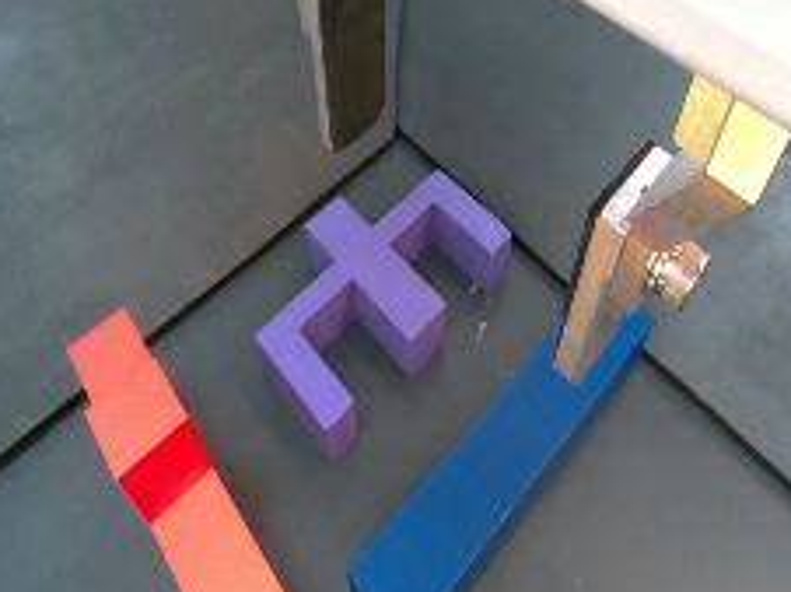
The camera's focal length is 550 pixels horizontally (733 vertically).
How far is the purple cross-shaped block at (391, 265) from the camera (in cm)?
31.8
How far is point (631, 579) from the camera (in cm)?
28.3
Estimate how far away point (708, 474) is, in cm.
30.9
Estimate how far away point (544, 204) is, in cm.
37.5
